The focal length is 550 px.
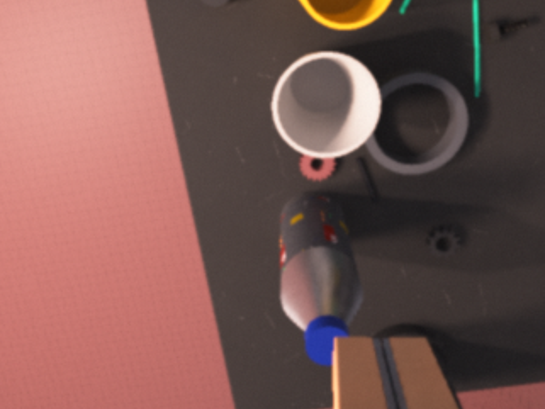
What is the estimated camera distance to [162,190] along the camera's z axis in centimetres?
138.8

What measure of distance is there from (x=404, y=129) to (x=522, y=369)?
30.9 cm

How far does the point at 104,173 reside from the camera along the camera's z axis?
1372 millimetres

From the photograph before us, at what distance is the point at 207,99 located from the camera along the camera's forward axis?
50.4cm

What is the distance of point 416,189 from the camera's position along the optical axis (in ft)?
1.76

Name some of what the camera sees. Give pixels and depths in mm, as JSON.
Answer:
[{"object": "cup", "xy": [326, 104], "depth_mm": 500}, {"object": "bottle", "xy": [318, 272], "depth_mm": 407}, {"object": "gear", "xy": [313, 170], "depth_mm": 520}]

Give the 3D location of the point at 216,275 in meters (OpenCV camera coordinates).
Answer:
(-0.058, 0.072, 0.578)

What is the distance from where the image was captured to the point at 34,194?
1396mm

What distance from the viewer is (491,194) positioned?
1.766 feet

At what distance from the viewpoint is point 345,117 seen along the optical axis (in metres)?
0.47

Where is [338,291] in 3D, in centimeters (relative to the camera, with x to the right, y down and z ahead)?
(4.7, 6.0, 39.8)

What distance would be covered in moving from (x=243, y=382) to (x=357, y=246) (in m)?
0.20

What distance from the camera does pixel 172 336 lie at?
1.56 m
